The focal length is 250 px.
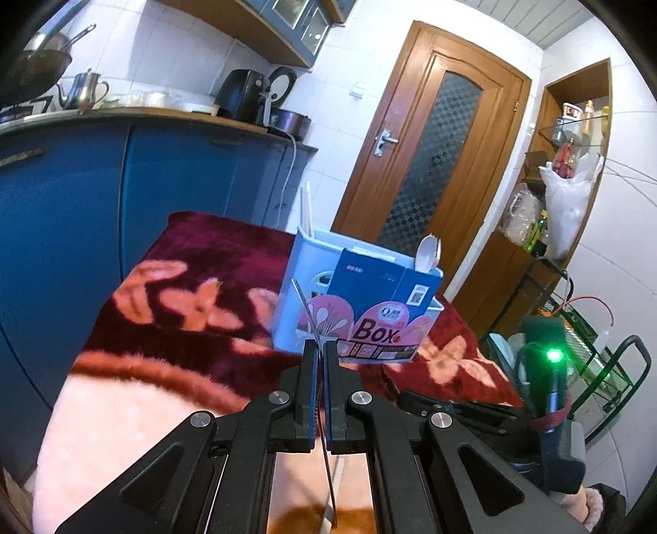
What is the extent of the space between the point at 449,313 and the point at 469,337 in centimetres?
6.8

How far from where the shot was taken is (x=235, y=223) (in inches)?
19.01

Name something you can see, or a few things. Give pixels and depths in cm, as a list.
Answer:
- wooden door (431, 156): 127.1 cm
- light-blue utensil box (357, 304): 23.5 cm

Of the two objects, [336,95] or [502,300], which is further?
[336,95]

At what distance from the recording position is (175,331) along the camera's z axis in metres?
0.217

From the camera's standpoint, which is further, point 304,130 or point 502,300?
point 304,130

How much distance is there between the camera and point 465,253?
143.8 cm

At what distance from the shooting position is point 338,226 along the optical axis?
157.7 cm

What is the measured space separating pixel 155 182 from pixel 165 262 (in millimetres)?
364

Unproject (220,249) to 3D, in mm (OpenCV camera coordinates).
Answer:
(-162, -49, 375)

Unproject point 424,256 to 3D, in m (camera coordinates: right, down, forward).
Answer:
(0.130, -0.032, 0.305)

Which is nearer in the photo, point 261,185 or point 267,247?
point 267,247

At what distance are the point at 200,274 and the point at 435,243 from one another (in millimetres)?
307

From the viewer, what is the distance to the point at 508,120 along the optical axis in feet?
3.306

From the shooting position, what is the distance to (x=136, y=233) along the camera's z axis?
0.512m

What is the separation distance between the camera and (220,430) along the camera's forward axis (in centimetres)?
6.4

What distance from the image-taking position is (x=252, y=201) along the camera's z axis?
42.10 inches

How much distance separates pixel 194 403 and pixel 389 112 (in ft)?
5.215
